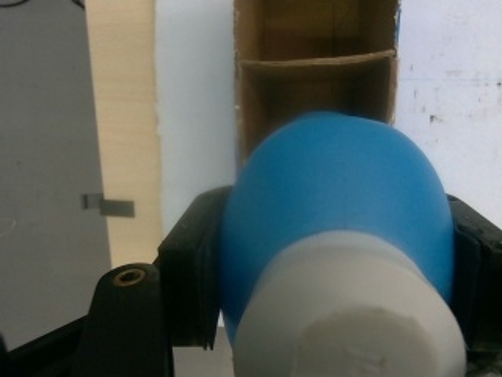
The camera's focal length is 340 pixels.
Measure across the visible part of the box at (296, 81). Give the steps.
Actual size ≈ 9.8 cm
Edge pixels: (236, 81), (394, 81)
Apparent size = 394 − 236 = 158 px
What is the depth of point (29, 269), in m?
1.163
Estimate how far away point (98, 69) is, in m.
0.396
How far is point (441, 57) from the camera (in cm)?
35.7
